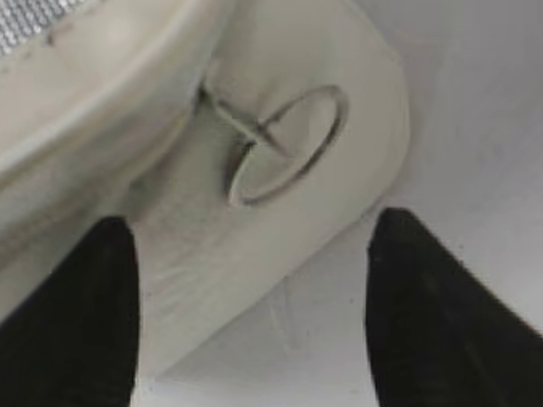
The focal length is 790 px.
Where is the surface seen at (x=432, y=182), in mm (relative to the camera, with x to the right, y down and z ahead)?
(42, -6, 209)

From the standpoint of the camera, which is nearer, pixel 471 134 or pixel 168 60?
pixel 168 60

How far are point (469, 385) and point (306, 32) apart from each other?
80 mm

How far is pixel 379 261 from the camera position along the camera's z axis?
0.11 meters

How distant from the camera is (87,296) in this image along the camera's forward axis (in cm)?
9.5

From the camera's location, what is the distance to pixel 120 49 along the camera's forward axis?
10.0 cm

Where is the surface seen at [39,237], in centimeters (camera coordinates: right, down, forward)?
(-3.4, 0.5, 11.8)

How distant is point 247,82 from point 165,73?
2.9cm

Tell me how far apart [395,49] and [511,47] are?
0.03 meters

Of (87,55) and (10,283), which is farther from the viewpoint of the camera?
(10,283)

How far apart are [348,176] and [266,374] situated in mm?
62

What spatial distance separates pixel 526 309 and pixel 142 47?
0.442 ft

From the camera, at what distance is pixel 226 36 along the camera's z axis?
11.4 centimetres

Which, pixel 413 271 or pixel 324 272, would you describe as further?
pixel 324 272

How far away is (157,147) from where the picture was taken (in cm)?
11.3

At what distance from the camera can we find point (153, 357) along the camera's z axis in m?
0.21

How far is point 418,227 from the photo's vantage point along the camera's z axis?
113mm

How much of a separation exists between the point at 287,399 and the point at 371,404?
2.2 centimetres

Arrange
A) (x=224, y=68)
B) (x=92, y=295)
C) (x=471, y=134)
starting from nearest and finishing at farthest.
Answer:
(x=92, y=295)
(x=224, y=68)
(x=471, y=134)

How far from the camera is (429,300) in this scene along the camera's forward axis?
94mm

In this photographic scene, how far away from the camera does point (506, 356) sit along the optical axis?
0.08 metres

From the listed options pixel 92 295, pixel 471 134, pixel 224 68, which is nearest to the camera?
pixel 92 295

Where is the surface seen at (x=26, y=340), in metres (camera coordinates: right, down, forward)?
(-0.026, 0.014, 0.086)
